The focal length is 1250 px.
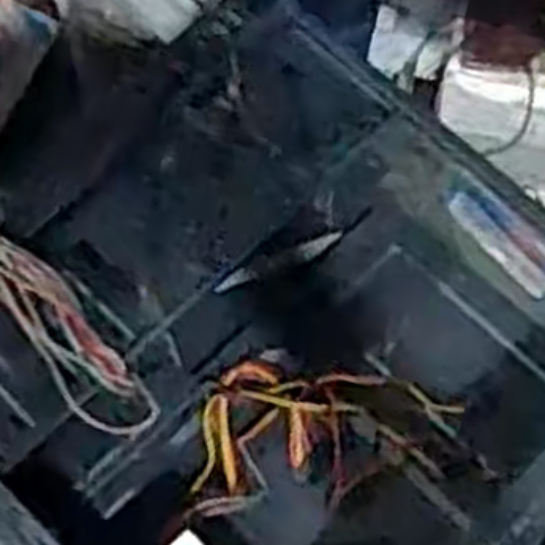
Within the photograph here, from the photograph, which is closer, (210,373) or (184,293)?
(184,293)

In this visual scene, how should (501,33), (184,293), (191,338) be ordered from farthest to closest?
(501,33), (191,338), (184,293)

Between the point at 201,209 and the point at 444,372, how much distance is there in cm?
24.6

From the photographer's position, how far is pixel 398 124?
84.2 cm

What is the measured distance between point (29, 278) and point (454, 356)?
0.34 metres

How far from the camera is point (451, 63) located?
126.6 centimetres

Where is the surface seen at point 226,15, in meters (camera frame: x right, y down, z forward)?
(-0.030, -0.171, 0.837)

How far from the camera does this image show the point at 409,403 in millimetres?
911

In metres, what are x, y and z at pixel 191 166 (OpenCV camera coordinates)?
(-0.052, -0.068, 0.809)

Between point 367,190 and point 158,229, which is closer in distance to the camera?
point 158,229

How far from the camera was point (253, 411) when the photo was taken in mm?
917

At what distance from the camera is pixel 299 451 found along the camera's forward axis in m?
0.91

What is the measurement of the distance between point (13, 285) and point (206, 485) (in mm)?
224

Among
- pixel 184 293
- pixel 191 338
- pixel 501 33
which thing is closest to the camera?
pixel 184 293

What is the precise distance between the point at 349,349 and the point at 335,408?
0.194 ft

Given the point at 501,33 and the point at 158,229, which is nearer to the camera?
the point at 158,229

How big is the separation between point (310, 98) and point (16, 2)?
36.5 cm

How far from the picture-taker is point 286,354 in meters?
0.93

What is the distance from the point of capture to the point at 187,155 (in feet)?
2.65

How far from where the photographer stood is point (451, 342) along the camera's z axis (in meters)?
0.94

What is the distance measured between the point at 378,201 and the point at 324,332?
11.0 cm

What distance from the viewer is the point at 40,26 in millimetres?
1086

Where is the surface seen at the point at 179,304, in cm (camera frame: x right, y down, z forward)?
(-6.0, 2.0, 80.3)
